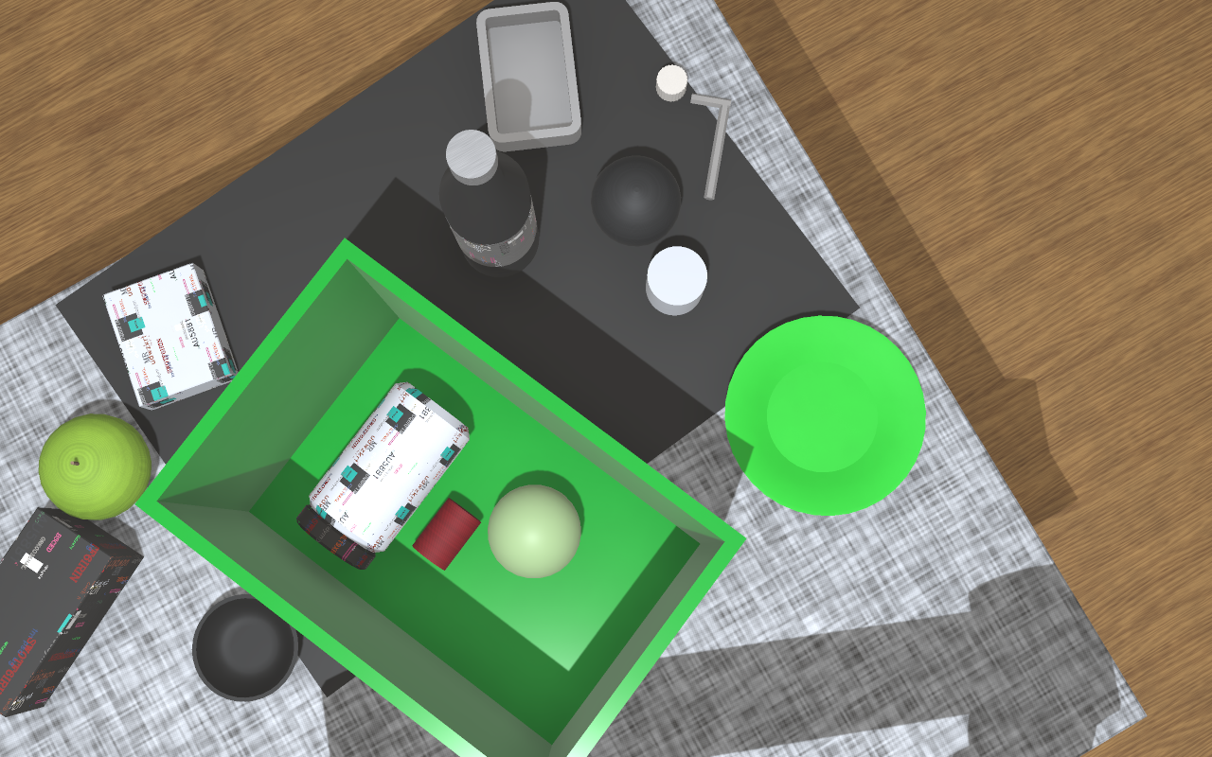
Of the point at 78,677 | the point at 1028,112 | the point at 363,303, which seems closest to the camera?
the point at 363,303

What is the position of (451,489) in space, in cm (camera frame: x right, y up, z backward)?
(-11.5, -8.3, -105.2)

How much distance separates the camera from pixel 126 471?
3.278 feet

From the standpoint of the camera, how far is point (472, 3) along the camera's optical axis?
6.496ft

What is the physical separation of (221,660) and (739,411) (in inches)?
16.58

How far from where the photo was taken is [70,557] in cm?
98.2

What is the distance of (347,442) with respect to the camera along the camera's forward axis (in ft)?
3.465

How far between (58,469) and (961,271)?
1299 mm

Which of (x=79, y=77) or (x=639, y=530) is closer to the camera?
(x=639, y=530)

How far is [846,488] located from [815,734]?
181 mm

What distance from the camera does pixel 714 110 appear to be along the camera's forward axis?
3.580 feet

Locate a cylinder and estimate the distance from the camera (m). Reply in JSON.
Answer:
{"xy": [446, 534], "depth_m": 1.018}

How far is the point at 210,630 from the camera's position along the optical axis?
1030 mm

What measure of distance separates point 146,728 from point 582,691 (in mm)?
320

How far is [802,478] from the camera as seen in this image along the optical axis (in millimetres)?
1048

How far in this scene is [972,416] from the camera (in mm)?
1909

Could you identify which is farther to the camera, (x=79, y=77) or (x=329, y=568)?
(x=79, y=77)

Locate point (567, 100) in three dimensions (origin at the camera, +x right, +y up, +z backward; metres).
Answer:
(-0.029, 0.213, -1.088)

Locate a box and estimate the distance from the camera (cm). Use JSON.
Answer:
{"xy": [170, 337], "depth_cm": 103.8}
